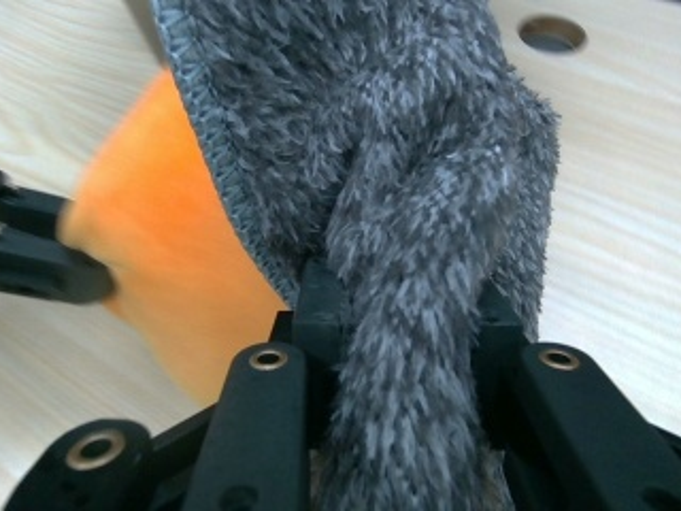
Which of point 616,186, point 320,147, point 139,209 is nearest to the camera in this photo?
point 320,147

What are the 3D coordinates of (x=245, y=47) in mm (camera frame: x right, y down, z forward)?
(-19, -42, 92)

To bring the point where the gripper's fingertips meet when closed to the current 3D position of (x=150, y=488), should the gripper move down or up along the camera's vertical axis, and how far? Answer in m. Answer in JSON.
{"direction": "down", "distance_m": 0.022}

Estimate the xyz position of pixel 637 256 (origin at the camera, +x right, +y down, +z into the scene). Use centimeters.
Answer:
(15.7, 0.1, 24.1)

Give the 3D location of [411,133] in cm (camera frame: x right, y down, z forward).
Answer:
(1.4, -2.4, 9.1)

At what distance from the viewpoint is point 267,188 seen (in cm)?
9.6

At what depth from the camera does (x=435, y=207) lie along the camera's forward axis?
0.082 metres

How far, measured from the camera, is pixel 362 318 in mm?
78

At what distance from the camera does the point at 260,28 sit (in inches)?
3.65

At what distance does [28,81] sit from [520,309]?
37.9cm

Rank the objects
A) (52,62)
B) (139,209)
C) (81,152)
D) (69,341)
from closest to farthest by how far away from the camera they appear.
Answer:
1. (139,209)
2. (69,341)
3. (81,152)
4. (52,62)

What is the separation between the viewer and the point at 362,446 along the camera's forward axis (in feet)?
0.221

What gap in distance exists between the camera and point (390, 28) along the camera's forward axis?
3.83 inches

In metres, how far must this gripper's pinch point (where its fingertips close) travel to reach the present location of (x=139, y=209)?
0.088

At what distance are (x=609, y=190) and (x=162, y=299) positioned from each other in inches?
9.71

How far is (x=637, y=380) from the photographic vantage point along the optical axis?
207mm

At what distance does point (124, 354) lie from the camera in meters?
0.224

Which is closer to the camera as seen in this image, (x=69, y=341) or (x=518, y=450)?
(x=518, y=450)

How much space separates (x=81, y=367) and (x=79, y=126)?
0.565ft

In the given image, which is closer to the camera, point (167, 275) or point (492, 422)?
point (492, 422)

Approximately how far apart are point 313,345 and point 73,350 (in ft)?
0.648

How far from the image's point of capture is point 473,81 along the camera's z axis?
0.298 ft

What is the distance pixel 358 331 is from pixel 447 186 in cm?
3.1

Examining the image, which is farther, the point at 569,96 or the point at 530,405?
the point at 569,96

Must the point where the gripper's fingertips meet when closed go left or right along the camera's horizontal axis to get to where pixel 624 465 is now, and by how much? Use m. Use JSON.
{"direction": "right", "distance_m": 0.021}

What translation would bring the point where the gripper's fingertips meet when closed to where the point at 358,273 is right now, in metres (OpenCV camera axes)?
(-0.007, -0.005, -0.026)

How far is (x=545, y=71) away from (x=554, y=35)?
5.1cm
